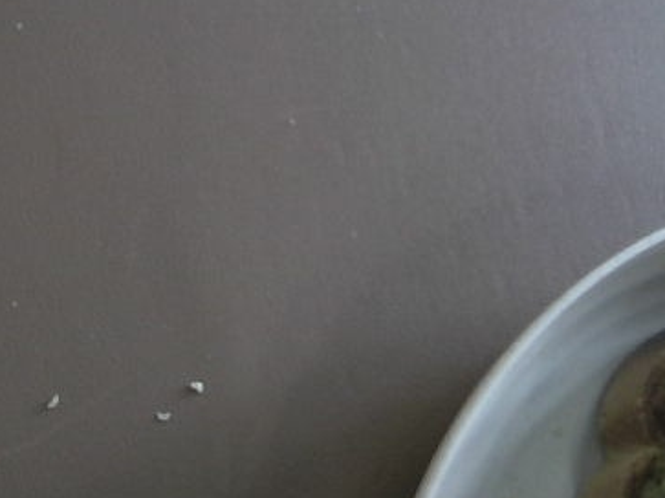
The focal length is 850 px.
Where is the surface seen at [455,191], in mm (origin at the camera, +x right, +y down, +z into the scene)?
(28, -13, 198)

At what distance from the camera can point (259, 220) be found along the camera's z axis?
185mm

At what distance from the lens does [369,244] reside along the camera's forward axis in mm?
191

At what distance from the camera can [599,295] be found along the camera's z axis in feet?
0.608

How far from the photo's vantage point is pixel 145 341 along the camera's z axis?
0.574ft

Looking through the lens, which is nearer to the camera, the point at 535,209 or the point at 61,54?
the point at 61,54

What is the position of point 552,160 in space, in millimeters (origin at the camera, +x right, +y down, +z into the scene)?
(52, -21, 206)

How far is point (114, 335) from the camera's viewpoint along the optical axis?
174mm

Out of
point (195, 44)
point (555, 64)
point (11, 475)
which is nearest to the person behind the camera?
point (11, 475)

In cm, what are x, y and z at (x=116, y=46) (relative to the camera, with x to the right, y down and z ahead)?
(-4.6, -4.3, 18.3)

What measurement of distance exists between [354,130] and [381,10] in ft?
0.099

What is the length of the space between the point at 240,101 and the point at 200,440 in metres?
0.074

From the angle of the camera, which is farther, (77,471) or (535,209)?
(535,209)

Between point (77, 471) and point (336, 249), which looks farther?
point (336, 249)

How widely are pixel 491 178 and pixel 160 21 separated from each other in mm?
83

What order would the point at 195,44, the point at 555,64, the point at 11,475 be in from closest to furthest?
1. the point at 11,475
2. the point at 195,44
3. the point at 555,64

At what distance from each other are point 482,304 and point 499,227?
0.019 metres

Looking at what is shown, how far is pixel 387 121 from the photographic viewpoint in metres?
0.196

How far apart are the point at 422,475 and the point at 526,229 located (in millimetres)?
62

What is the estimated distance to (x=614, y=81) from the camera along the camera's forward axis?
0.213 meters

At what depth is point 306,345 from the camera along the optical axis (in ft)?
0.601

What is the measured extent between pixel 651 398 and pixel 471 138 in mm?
70

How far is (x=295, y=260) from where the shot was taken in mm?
186
